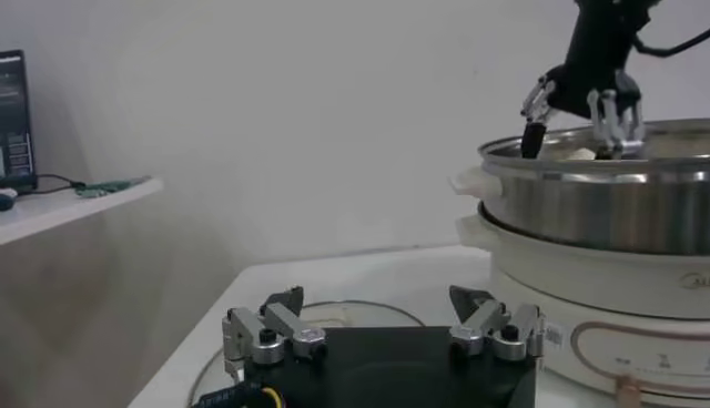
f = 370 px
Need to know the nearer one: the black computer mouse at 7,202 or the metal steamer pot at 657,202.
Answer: The metal steamer pot.
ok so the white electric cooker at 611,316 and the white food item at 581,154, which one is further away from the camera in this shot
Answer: The white food item.
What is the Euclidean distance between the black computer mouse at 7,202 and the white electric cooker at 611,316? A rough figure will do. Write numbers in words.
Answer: Twenty-eight inches.
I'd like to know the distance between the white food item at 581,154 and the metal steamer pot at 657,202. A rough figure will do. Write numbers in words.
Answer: Eight inches.
